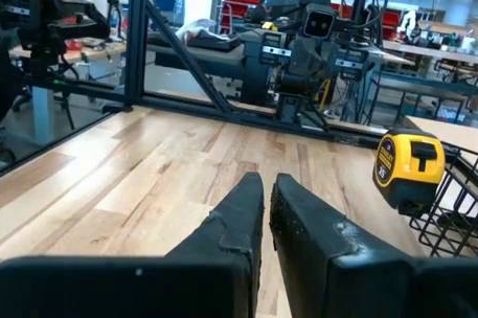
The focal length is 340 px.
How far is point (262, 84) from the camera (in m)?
1.077
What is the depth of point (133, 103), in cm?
78.7
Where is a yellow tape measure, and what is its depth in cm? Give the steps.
Location: (409, 169)
Opposite edges: (399, 212), (417, 131)
Size in the image = √((417 - 399)² + (212 - 131)²) = 83 px
Physical size ≈ 9.2 cm
Depth = focal length × physical size / size in the image = 340 × 9.2 / 83 = 37.7 cm
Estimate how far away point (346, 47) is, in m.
0.588
